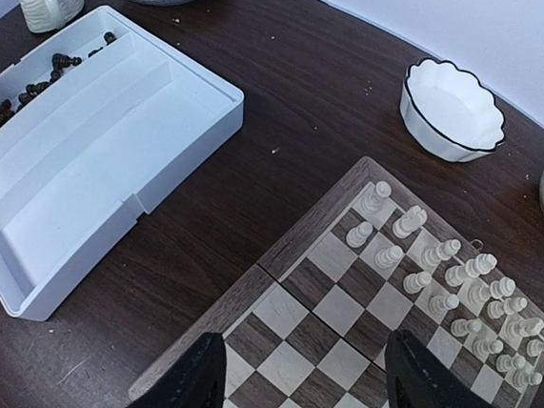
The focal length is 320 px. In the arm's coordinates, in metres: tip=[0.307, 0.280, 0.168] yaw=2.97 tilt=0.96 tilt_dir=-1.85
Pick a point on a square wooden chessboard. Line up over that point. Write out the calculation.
Square wooden chessboard: at (306, 321)
Going straight down, the gripper lands at: (277, 349)
Offset right in the image ≈ 0.021 m
Offset up in the image ≈ 0.021 m
Image right, in the arm's axes = (cos(yaw), sin(yaw)) = (cos(2.97), sin(2.97)) = (-0.985, 0.171)
Image up, in the arm's axes = (-sin(yaw), cos(yaw)) = (-0.171, -0.985)
Move = offset right × image right + offset up × image up = 0.021 × (-0.985, 0.171) + 0.021 × (-0.171, -0.985) = (-0.024, -0.017) m
Target = tip + move = (0.307, 0.280) + (-0.024, -0.017) = (0.283, 0.263) m
Length of the move = √((-0.024)² + (-0.017)²) = 0.029 m
Lined up before moving (within 0.02 m)? 0.029 ≥ 0.02, so no
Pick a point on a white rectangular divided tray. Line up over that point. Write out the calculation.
White rectangular divided tray: at (88, 159)
Going straight down, the gripper lands at: (277, 349)
Offset right in the image ≈ -0.191 m
Offset up in the image ≈ 0.153 m
Image right, in the arm's axes = (cos(yaw), sin(yaw)) = (cos(2.97), sin(2.97)) = (-0.985, 0.171)
Image up, in the arm's axes = (-sin(yaw), cos(yaw)) = (-0.171, -0.985)
Move = offset right × image right + offset up × image up = -0.191 × (-0.985, 0.171) + 0.153 × (-0.171, -0.985) = (0.162, -0.183) m
Target = tip + move = (0.307, 0.280) + (0.162, -0.183) = (0.469, 0.097) m
Length of the move = √(0.162² + (-0.183)²) = 0.244 m
Lined up before moving (within 0.02 m)? 0.244 ≥ 0.02, so no
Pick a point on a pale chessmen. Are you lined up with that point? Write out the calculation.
Pale chessmen: at (413, 219)
Going straight down, the gripper lands at: (277, 349)
Offset right in the image ≈ 0.101 m
Offset up in the image ≈ 0.093 m
Image right, in the arm's axes = (cos(yaw), sin(yaw)) = (cos(2.97), sin(2.97)) = (-0.985, 0.171)
Image up, in the arm's axes = (-sin(yaw), cos(yaw)) = (-0.171, -0.985)
Move = offset right × image right + offset up × image up = 0.101 × (-0.985, 0.171) + 0.093 × (-0.171, -0.985) = (-0.115, -0.074) m
Target = tip + move = (0.307, 0.280) + (-0.115, -0.074) = (0.192, 0.206) m
Length of the move = √((-0.115)² + (-0.074)²) = 0.137 m
Lined up (within 0.02 m)? 0.137 ≥ 0.02, so no
